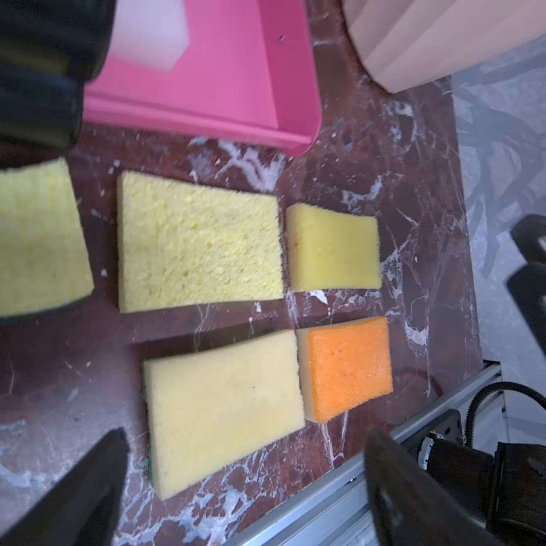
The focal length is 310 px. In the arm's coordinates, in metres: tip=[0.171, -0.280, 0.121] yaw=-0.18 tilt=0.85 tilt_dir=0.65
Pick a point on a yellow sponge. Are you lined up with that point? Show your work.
Yellow sponge: pixel (198, 235)
Spot straight below the gripper: (128, 380)
Gap right in the picture: about 0.036 m
Gap up in the picture: about 0.086 m
Picture right, in the arm's axes = (cos(yaw), sin(yaw)) = (cos(-0.18), sin(-0.18)) = (0.984, -0.179)
Picture up, in the arm's axes = (-sin(yaw), cos(yaw)) = (0.179, 0.984)
Move = gap right * picture right + gap up * picture up = 0.036 * (0.984, -0.179) + 0.086 * (0.179, 0.984) = (0.051, 0.078) m
Goal = tip + move = (0.171, -0.280) + (0.051, 0.078) = (0.222, -0.202) m
Distance to move = sqrt(0.051^2 + 0.078^2) = 0.093 m
Lined up (within 0.02 m)? 0.093 >= 0.02, so no
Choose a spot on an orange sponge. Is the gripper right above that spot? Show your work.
Orange sponge: pixel (343, 353)
Spot straight below the gripper: (128, 380)
Gap right in the picture: about 0.180 m
Gap up in the picture: about 0.003 m
Picture right, in the arm's axes = (cos(yaw), sin(yaw)) = (cos(-0.18), sin(-0.18)) = (0.984, -0.179)
Picture up, in the arm's axes = (-sin(yaw), cos(yaw)) = (0.179, 0.984)
Move = gap right * picture right + gap up * picture up = 0.180 * (0.984, -0.179) + 0.003 * (0.179, 0.984) = (0.178, -0.029) m
Goal = tip + move = (0.171, -0.280) + (0.178, -0.029) = (0.349, -0.309) m
Distance to move = sqrt(0.178^2 + (-0.029)^2) = 0.180 m
Lined up (within 0.02 m)? 0.180 >= 0.02, so no
